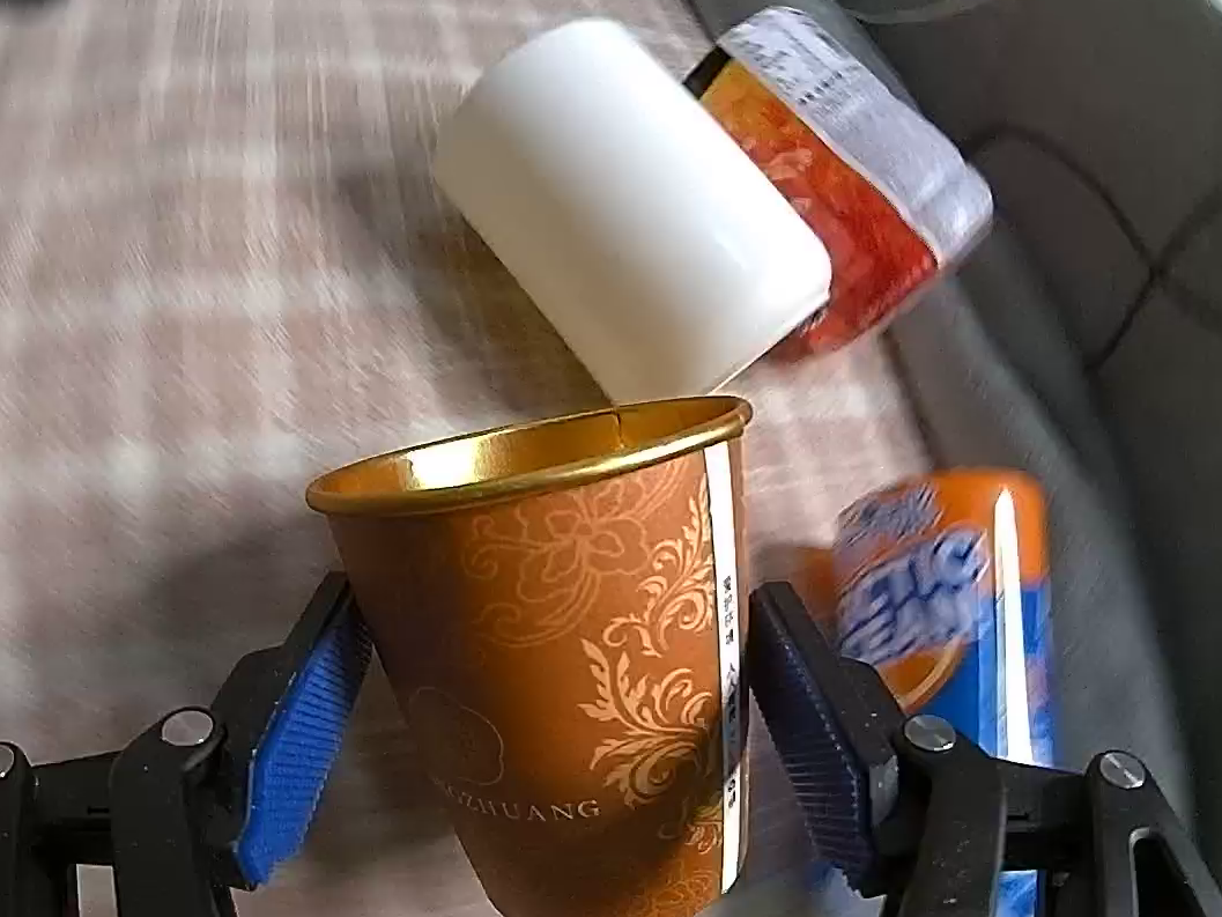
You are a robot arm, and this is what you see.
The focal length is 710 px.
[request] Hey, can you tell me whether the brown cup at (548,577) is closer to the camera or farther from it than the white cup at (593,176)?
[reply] closer
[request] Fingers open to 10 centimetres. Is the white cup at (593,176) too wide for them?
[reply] no
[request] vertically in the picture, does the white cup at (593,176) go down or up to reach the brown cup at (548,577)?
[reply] down
